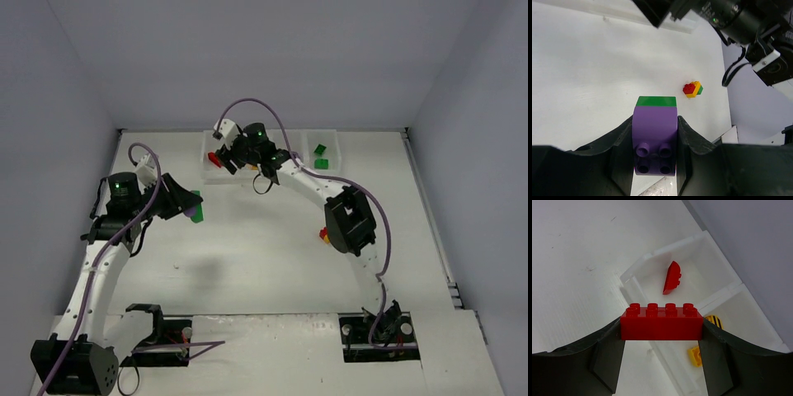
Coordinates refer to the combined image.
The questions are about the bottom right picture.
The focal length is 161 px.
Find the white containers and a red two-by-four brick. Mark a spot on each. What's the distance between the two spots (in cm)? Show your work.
White containers: at (639, 265), depth ~ 26.1 cm
Red two-by-four brick: at (661, 323), depth ~ 12.1 cm
Offset across the image ~ 8.0 cm
Depth offset = 26.1 - 12.1 = 14.0 cm
Total distance = sqrt(offset across the image**2 + depth offset**2) = sqrt(8.0**2 + 14.0**2) = 16.1 cm
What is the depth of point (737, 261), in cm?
37.6
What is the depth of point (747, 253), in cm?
34.7
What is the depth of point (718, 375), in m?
0.088
